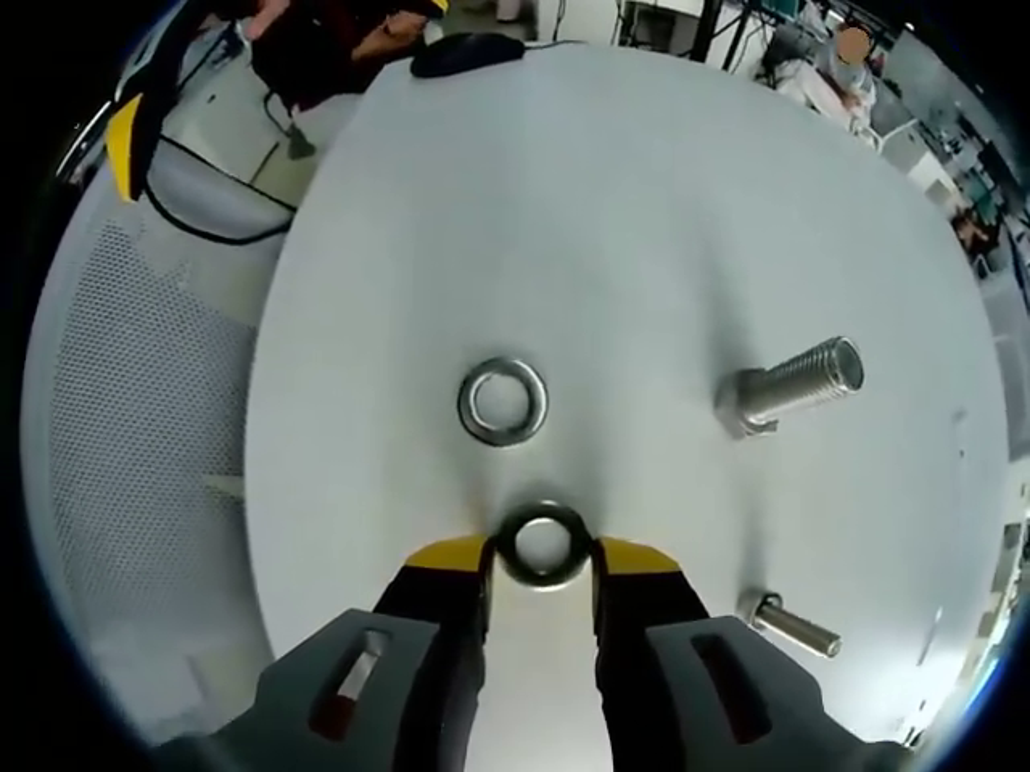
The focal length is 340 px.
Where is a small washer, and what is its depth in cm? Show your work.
Pixel: (494, 435)
Opposite edges: (457, 402), (547, 402)
Size in the image = 547 - 457 = 90 px
Actual size ~ 3.6 cm
Distance from the camera = focal length * actual size / size in the image = 340 * 3.6 / 90 = 13.6 cm
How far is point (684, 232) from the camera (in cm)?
15.3
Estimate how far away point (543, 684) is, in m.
0.105
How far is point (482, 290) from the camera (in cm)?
14.6
